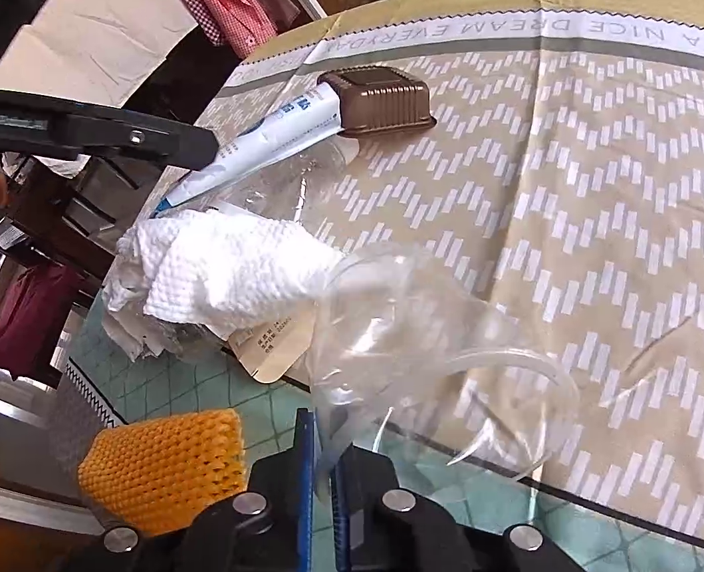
**Can you see whether the surface at x=174, y=228 or the surface at x=38, y=78 is farther from the camera?**
surface at x=38, y=78

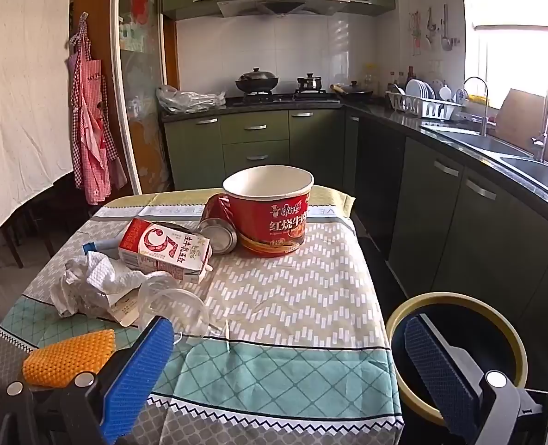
**Can you see whether the surface at x=498, y=309 or the surface at x=529, y=291 is farther from the camera?**
surface at x=498, y=309

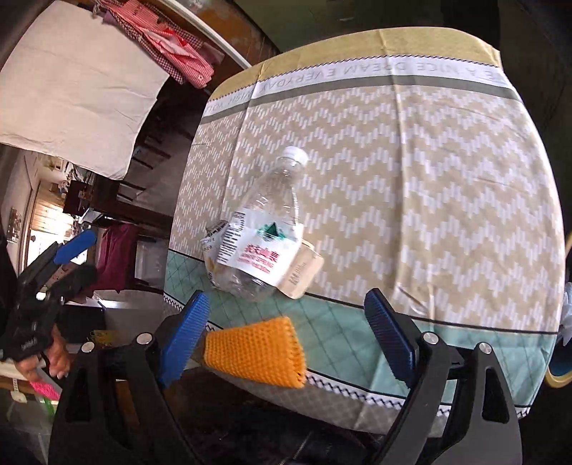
**Can you see whether the surface at x=341, y=352 or the surface at x=228, y=95 is farther from the camera?**
surface at x=228, y=95

